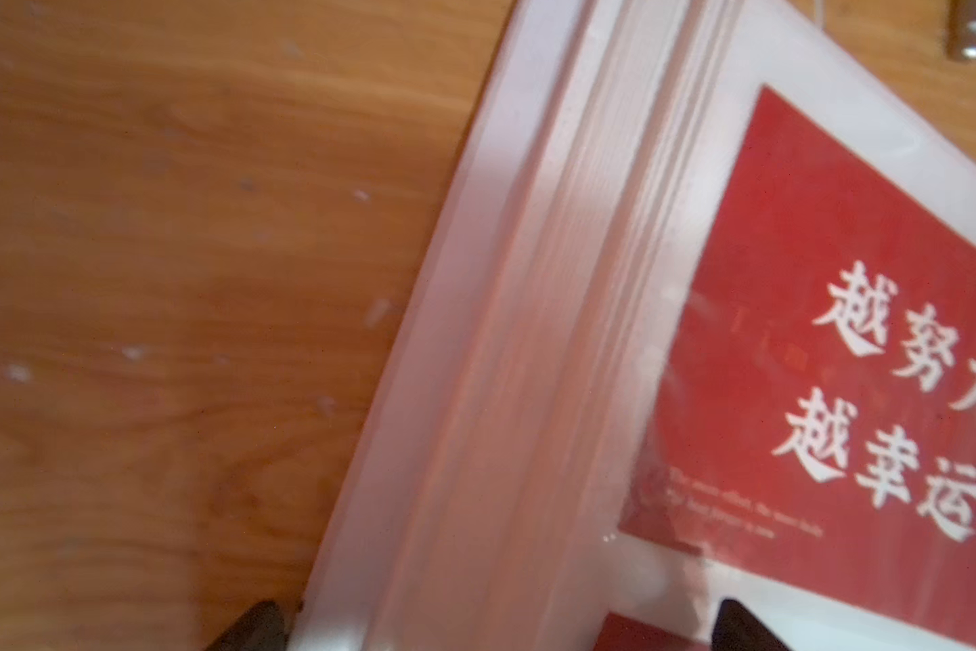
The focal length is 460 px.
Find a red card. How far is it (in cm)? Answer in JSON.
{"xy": [889, 398], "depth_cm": 11.2}
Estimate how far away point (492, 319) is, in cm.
9.5
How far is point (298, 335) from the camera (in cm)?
9.1
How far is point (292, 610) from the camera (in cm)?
9.3
